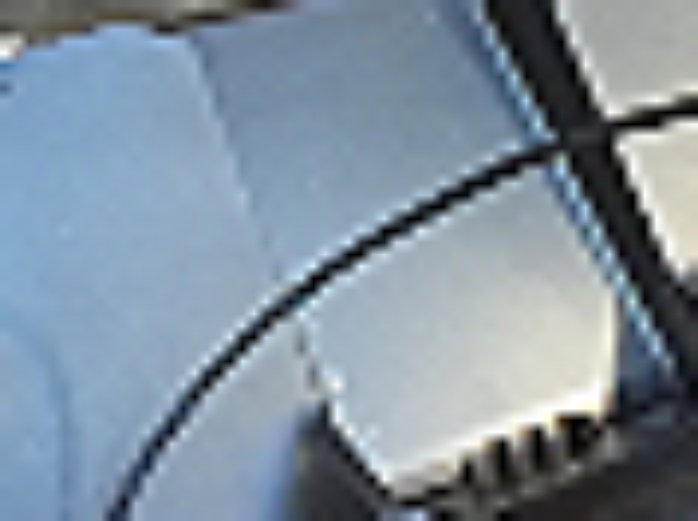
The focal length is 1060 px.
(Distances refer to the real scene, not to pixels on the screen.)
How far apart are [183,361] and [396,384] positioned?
0.108 meters

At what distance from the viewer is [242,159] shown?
50.9 centimetres

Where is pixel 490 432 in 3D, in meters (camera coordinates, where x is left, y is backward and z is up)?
(-0.064, -0.503, -0.078)

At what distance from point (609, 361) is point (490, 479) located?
0.089 meters

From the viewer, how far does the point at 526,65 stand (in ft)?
1.871

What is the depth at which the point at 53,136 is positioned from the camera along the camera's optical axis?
1.433 feet

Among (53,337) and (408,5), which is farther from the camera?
(408,5)

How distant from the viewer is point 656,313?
0.542 m

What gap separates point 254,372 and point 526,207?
0.592 ft

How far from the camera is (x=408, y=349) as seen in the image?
0.501 m

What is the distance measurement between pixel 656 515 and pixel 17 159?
0.283 meters

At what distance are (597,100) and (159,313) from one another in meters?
0.251

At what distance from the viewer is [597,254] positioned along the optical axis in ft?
1.809

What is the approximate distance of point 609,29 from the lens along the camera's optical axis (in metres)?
0.558

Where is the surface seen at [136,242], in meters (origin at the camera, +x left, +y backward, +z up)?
(0.090, -0.439, 0.008)

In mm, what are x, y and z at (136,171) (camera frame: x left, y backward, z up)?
(91, -447, 38)

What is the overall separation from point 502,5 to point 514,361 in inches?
7.57

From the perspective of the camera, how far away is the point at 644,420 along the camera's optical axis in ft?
1.751

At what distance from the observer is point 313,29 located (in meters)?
0.550
